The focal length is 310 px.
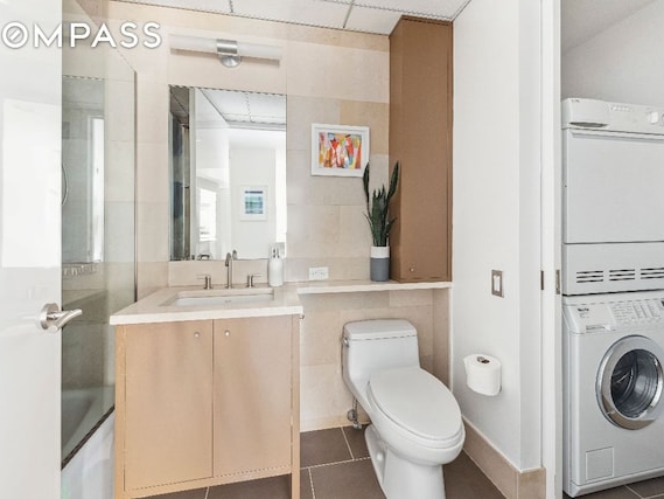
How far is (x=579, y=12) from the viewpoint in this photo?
73.5 inches

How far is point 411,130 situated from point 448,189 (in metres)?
0.42

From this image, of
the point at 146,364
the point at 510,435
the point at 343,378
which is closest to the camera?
the point at 146,364

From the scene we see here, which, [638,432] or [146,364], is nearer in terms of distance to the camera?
[146,364]

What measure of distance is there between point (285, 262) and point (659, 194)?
1.97 meters

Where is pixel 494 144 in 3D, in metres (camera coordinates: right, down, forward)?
(0.79, -0.51, 1.53)

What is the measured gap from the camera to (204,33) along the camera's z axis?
1.76 meters

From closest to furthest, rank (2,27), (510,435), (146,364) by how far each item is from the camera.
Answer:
(2,27)
(146,364)
(510,435)

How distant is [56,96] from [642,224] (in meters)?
2.41

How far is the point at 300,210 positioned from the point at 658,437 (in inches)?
83.6

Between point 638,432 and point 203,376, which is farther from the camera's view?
point 638,432

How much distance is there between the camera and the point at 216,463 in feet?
4.17

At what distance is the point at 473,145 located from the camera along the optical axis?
5.55 ft

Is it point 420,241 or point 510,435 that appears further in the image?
point 420,241

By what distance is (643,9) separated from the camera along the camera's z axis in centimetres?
180

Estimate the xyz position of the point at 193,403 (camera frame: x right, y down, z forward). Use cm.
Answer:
(-57, 63, 125)

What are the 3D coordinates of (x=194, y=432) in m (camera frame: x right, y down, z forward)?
(-0.57, 0.75, 1.25)

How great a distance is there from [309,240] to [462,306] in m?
0.98

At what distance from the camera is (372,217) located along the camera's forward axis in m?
1.87

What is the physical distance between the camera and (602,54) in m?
2.01

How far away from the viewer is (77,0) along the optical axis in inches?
54.0

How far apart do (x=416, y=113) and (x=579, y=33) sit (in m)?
1.28

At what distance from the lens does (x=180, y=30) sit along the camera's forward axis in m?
1.73
